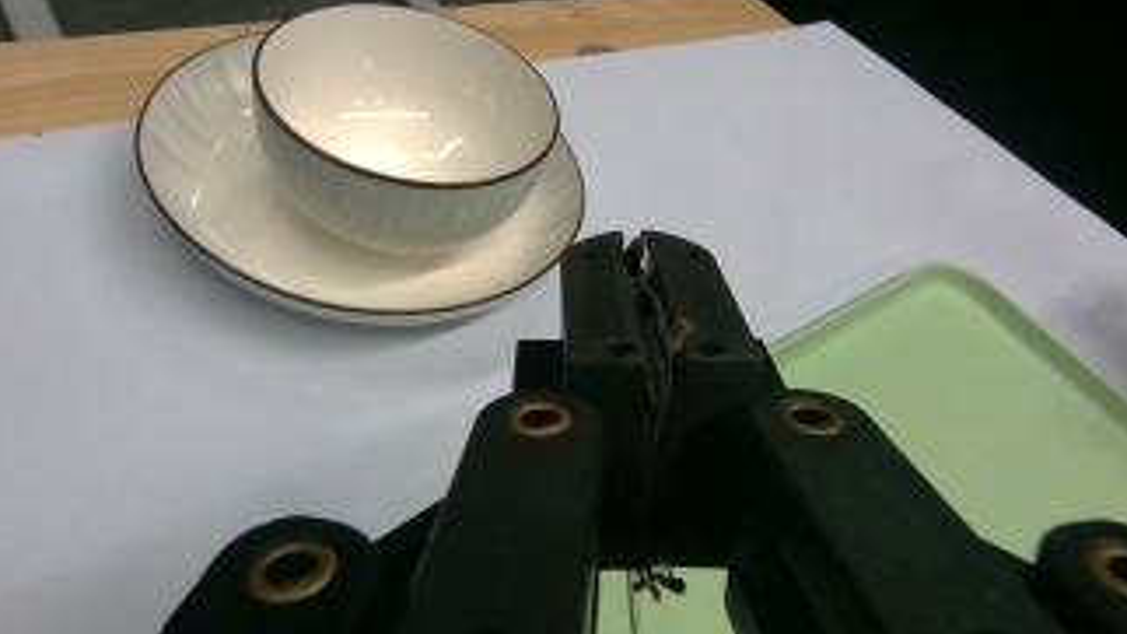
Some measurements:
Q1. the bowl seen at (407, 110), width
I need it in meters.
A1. About 0.110 meters

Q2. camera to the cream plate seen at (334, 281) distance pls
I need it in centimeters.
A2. About 29.3 centimeters

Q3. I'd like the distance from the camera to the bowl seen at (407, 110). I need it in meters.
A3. About 0.328 meters

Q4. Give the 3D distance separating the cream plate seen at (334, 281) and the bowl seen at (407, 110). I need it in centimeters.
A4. About 8.4 centimeters

